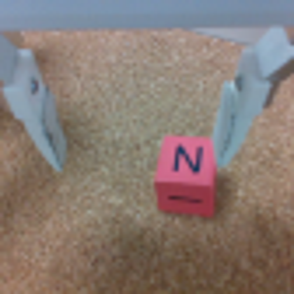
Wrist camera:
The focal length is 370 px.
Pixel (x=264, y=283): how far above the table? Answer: about 0.000 meters
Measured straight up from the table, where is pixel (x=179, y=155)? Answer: about 0.033 meters
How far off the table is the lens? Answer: about 0.209 meters
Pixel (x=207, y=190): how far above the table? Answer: about 0.029 meters
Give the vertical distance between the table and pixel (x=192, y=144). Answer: about 0.033 meters
